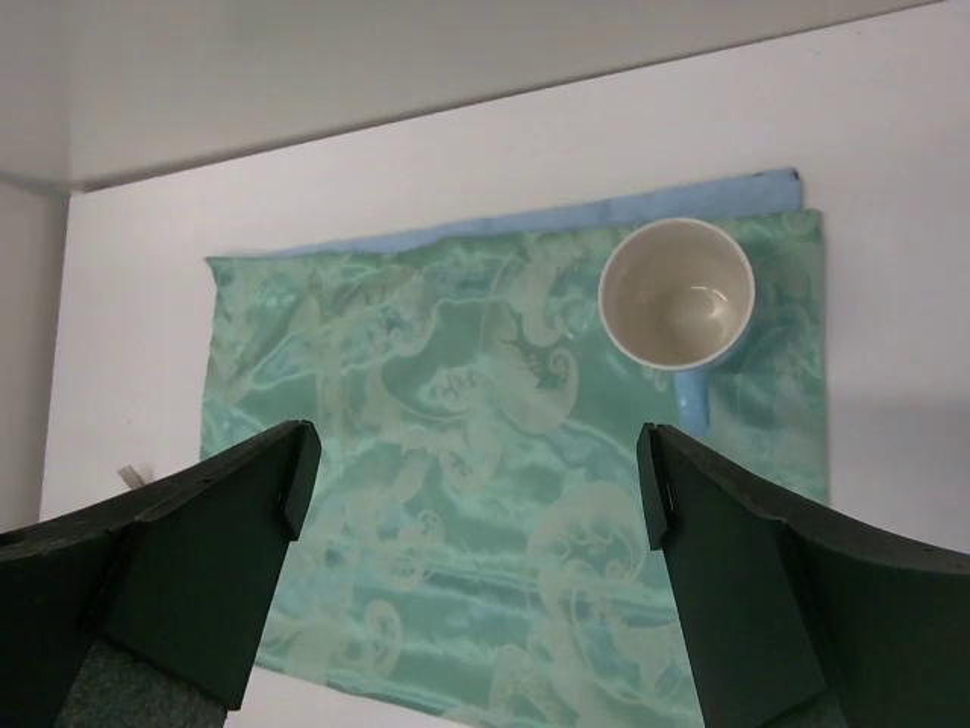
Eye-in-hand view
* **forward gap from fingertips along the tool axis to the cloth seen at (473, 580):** 83 millimeters
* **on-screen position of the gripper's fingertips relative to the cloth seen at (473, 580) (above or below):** above
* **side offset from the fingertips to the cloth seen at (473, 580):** left: 14 millimeters
